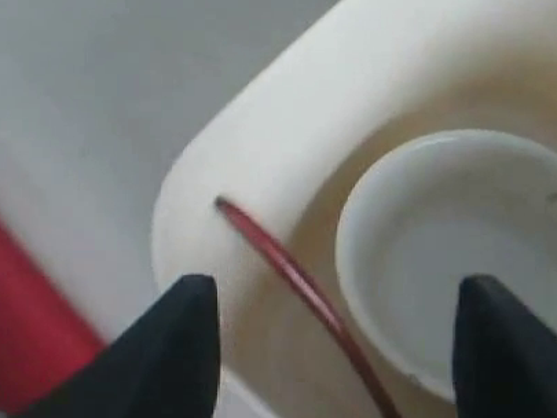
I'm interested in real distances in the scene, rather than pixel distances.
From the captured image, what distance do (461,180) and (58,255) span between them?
214 millimetres

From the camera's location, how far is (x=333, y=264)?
1.115 feet

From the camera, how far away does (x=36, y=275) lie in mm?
354

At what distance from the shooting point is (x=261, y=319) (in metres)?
0.321

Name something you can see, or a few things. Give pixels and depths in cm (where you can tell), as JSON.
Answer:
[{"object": "pale bowl", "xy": [487, 253], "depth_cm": 33.7}, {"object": "dark wooden spoon", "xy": [333, 322]}]

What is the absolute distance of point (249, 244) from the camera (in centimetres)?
27.9

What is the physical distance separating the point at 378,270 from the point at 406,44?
112mm

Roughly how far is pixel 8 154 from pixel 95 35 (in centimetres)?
9.6

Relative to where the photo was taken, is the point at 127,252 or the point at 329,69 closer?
the point at 329,69

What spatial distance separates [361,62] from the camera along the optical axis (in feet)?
0.898

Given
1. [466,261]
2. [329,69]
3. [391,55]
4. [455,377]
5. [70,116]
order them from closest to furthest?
1. [455,377]
2. [329,69]
3. [391,55]
4. [466,261]
5. [70,116]

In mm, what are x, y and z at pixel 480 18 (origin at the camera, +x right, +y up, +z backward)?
(99, 93, -319)

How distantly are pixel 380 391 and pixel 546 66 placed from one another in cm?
18.7

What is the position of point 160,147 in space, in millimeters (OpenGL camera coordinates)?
(-68, 35, -396)

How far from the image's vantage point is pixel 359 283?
12.04 inches

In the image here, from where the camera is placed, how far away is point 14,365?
335 millimetres

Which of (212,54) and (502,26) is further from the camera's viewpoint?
(212,54)

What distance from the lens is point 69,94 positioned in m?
0.419
